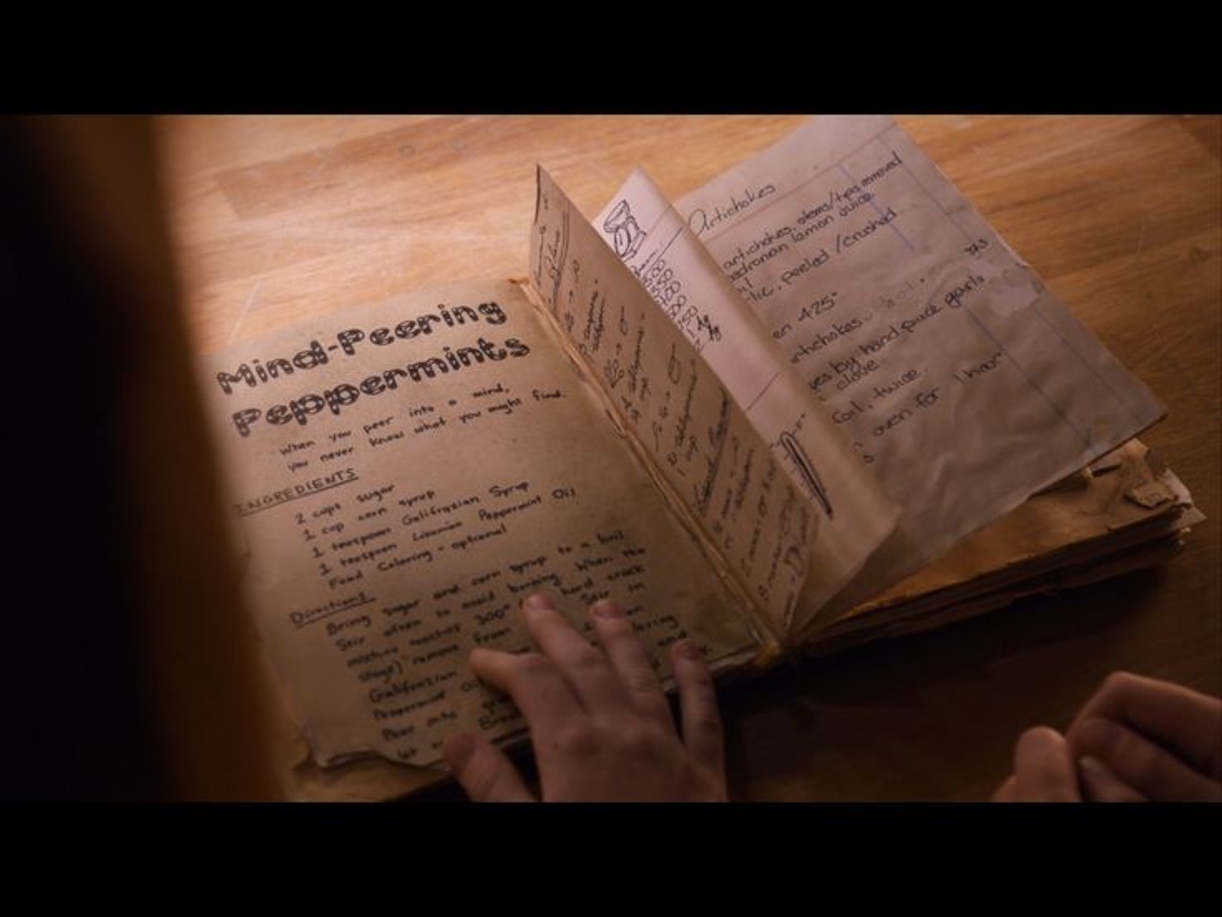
sensor-to-open book near 676,444 distance - 670 millimetres
deeper of the point at 284,230 and the yellowed page near 439,512 - the point at 284,230
the point at 80,246-the point at 386,412 closer to camera - the point at 80,246
the point at 193,519 camera distance - 671 millimetres
